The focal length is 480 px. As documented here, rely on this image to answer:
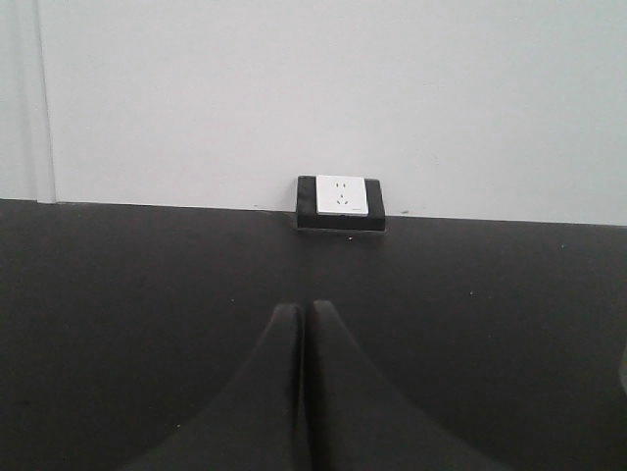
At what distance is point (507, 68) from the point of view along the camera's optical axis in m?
0.815

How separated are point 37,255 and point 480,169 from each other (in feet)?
2.352

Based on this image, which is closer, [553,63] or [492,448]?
[492,448]

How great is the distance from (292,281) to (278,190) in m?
0.292

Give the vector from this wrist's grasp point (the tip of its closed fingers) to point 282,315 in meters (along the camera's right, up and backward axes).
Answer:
(-0.005, 0.004, -0.001)

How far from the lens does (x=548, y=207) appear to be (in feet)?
2.971

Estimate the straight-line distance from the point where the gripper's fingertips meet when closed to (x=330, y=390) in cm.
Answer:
4.1

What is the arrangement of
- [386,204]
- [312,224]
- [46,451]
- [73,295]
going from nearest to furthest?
[46,451]
[73,295]
[312,224]
[386,204]

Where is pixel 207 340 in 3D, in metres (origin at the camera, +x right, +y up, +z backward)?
(-0.093, -0.124, -0.469)

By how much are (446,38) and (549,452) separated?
0.633 metres

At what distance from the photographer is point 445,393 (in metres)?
0.416

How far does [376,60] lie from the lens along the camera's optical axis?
797mm

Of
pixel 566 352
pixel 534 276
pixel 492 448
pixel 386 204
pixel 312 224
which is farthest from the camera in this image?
pixel 386 204

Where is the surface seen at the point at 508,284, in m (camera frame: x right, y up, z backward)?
(0.268, -0.093, -0.637)

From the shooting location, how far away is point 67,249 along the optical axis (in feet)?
2.139

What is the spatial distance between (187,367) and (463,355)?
0.261 metres

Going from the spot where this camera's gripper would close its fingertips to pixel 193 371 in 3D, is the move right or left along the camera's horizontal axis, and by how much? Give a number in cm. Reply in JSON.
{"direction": "left", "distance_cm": 9.6}

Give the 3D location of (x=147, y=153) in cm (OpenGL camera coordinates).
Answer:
(-26.7, 10.2, -83.0)

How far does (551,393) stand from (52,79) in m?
0.807

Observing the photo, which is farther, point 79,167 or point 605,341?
point 79,167

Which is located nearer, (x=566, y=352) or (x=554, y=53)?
(x=566, y=352)

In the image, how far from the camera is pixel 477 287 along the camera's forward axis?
2.036 ft

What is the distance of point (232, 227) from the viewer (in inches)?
30.29

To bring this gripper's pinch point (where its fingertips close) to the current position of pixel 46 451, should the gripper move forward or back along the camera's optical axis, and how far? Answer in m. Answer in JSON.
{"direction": "forward", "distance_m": 0.211}

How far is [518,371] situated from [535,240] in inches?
16.05

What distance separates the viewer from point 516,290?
2.029 ft

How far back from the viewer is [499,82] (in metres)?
0.822
